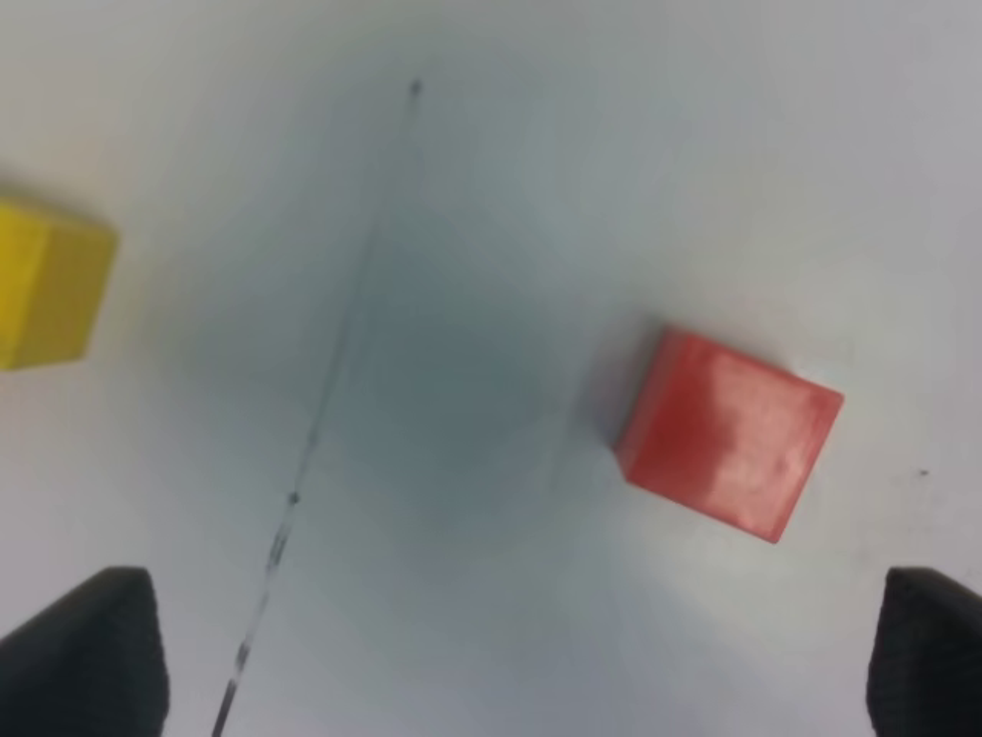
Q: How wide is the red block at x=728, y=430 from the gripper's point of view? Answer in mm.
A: 49
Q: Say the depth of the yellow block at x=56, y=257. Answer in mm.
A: 251
